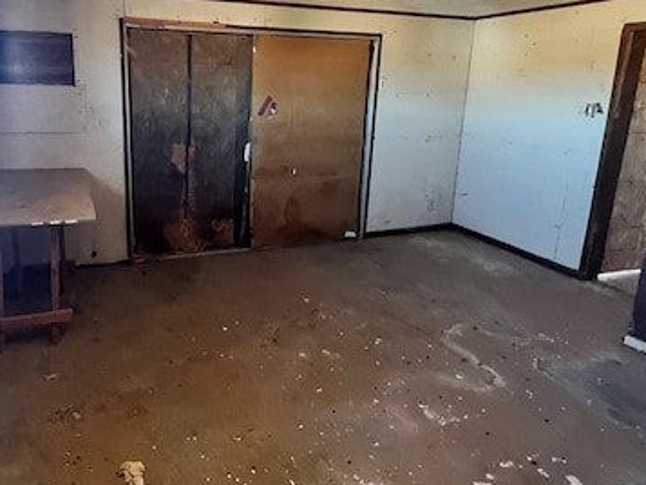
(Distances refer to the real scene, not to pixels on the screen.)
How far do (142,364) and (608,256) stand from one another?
3.93 metres

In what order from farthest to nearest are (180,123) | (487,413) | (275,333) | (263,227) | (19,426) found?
(263,227)
(180,123)
(275,333)
(487,413)
(19,426)

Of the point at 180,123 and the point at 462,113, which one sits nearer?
the point at 180,123

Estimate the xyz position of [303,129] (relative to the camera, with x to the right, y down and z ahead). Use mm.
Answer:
(-215, -1081, 4297)

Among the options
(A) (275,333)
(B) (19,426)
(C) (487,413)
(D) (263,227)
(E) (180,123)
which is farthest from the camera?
(D) (263,227)

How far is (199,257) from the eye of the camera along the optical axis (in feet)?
13.5

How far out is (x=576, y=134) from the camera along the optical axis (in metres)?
4.23

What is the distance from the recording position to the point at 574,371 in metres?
3.06

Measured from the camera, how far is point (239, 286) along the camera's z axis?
366cm

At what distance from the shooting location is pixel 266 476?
2024mm

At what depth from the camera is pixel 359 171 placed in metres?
4.79

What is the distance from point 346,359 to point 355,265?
1.51 m

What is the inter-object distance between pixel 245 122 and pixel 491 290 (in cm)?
244

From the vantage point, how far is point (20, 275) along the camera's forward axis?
117 inches

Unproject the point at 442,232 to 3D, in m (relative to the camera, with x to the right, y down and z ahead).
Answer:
(1.23, -0.16, 5.42)

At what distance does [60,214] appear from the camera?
2.29m

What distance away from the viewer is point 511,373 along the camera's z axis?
2.96 m

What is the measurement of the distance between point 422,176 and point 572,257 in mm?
1516

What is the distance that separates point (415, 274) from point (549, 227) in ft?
4.28

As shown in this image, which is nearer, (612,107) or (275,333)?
(275,333)

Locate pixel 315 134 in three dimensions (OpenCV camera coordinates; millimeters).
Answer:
(-100, -1049, 4396)

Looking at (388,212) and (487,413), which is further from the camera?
(388,212)

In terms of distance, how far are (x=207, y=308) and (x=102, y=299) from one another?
768mm
